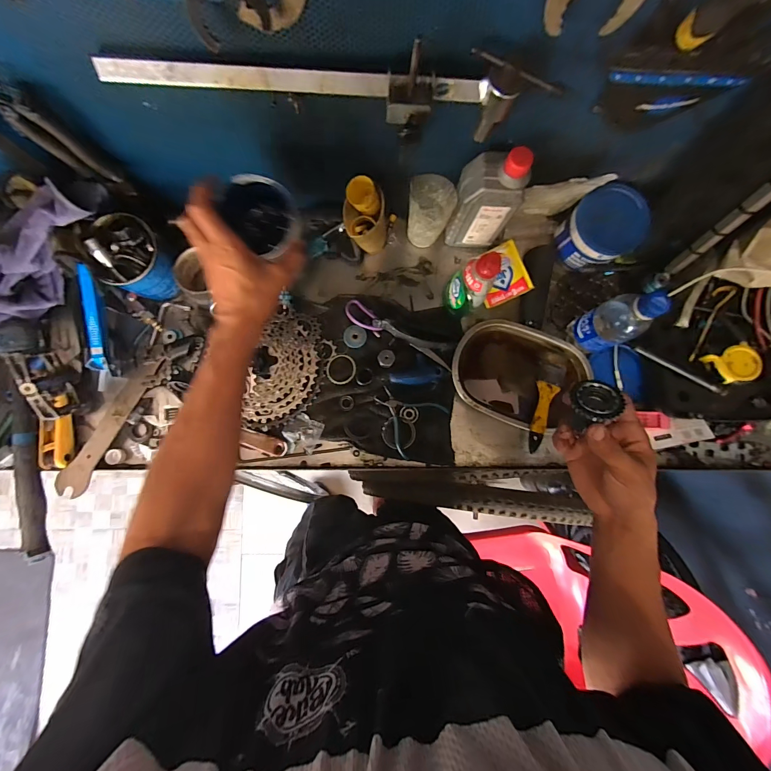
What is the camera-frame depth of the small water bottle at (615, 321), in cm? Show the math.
Edges: (573, 342), (668, 294)
True size across the line of sight ≈ 15.1 cm
Apparent size = √((668 - 573)² + (342 - 294)²) = 106 px
Focal length ≈ 340 px
Distance from the camera = focal length · true size / apparent size = 340 · 15.1 / 106 = 48.4 cm
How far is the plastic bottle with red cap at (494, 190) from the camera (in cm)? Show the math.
Edges: (514, 147), (480, 248)
True size across the line of sight ≈ 15.3 cm
Apparent size = √((514 - 480)² + (248 - 147)²) = 107 px
Distance from the camera = focal length · true size / apparent size = 340 · 15.3 / 107 = 48.6 cm
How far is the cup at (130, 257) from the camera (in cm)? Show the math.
Edges: (86, 227), (178, 295)
True size across the line of sight ≈ 17.1 cm
Apparent size = √((178 - 86)² + (295 - 227)²) = 114 px
Distance from the camera = focal length · true size / apparent size = 340 · 17.1 / 114 = 51.0 cm
